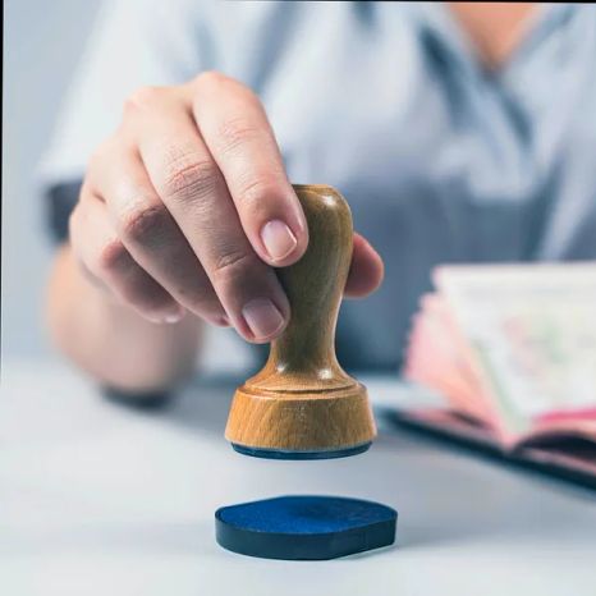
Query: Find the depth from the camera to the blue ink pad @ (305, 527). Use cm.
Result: 53.8
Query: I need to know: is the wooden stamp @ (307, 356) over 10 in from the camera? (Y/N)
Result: Y
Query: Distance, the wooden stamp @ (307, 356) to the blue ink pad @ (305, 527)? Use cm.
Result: 5.8
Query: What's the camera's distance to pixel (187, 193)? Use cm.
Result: 52.5
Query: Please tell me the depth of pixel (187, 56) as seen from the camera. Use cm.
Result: 60.2
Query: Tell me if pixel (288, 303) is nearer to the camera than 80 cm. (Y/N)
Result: Y
